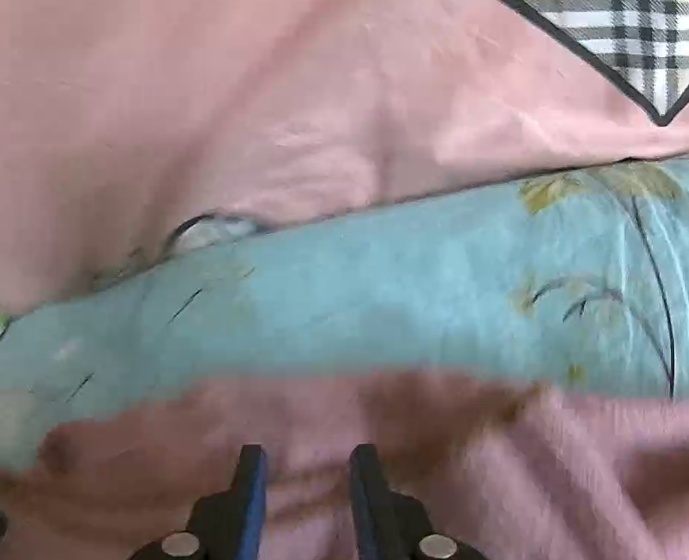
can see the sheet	yes
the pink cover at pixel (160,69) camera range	182 mm
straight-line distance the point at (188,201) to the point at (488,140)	162 mm
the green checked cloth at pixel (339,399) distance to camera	not in the image
